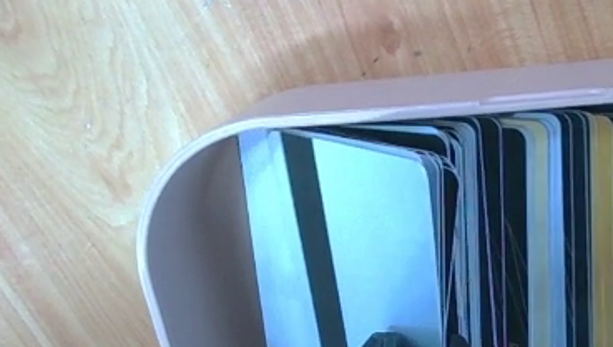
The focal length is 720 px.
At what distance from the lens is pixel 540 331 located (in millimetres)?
169

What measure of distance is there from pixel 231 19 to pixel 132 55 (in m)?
0.030

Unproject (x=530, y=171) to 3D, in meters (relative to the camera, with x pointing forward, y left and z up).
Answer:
(0.157, -0.051, 0.001)

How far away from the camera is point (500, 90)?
14.8 cm

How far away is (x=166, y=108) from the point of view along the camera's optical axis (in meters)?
0.207

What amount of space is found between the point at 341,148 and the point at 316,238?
25 mm

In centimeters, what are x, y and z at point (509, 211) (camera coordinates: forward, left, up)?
(16.1, -4.7, -0.9)

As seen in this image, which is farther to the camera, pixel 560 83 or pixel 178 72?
pixel 178 72

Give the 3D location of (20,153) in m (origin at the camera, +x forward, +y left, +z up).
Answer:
(0.224, 0.079, 0.005)

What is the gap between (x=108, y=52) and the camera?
0.677 feet

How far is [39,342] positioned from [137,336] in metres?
0.034

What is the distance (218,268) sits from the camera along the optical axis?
0.192m

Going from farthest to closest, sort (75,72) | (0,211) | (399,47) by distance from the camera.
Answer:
(0,211) > (75,72) > (399,47)

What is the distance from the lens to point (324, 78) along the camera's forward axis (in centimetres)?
19.3

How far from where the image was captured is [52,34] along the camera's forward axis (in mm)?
209

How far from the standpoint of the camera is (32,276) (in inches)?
9.34

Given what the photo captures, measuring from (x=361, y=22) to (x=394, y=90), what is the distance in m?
0.030

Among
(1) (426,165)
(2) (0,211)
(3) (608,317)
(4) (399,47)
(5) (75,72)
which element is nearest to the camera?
(1) (426,165)

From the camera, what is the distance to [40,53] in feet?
0.694

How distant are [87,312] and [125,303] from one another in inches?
0.55

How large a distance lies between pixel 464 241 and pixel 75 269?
5.12 inches

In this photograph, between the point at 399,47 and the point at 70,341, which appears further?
the point at 70,341

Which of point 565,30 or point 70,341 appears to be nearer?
point 565,30
